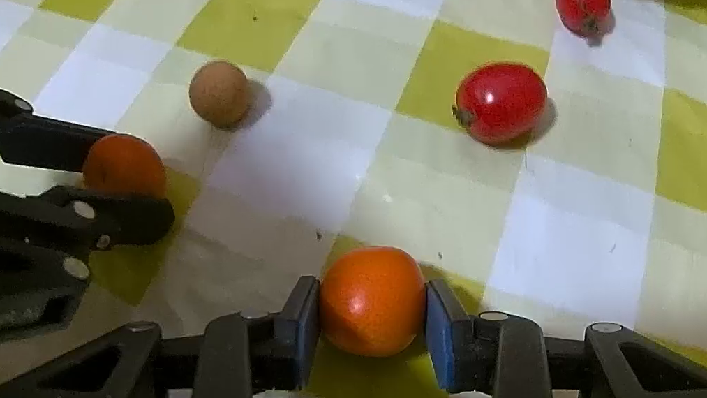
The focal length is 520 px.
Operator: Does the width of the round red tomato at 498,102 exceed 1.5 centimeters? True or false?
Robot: True.
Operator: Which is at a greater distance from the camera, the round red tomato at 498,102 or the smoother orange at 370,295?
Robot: The round red tomato.
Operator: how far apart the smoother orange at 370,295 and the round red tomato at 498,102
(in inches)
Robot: About 3.6 inches.
